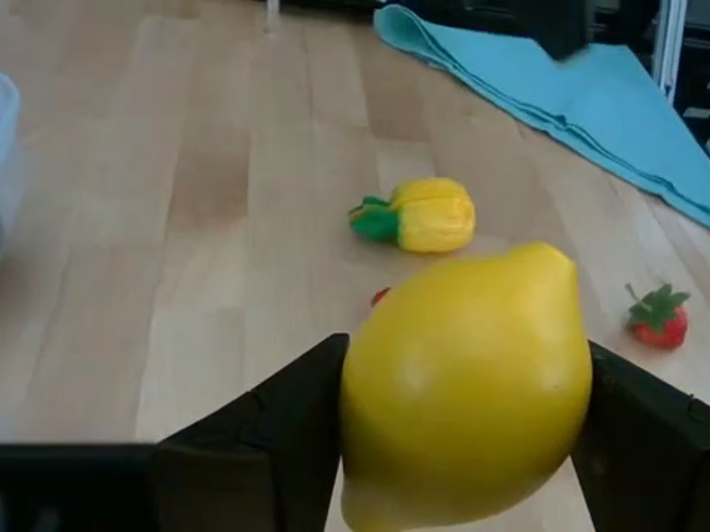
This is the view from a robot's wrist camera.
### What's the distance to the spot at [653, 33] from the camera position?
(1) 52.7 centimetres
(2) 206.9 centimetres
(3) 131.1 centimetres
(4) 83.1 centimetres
(1) 52.7 centimetres

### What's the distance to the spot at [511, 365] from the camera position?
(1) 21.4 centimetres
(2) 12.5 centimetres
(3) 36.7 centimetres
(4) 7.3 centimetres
(4) 7.3 centimetres

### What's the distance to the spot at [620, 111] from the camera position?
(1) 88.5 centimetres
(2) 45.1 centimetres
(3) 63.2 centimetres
(2) 45.1 centimetres

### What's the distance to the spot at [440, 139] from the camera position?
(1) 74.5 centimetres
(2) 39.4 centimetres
(2) 39.4 centimetres

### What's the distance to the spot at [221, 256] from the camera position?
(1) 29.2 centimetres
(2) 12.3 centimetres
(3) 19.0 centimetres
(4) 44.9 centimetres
(1) 29.2 centimetres

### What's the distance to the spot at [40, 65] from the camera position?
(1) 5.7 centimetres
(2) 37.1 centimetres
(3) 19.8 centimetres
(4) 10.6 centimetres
(2) 37.1 centimetres

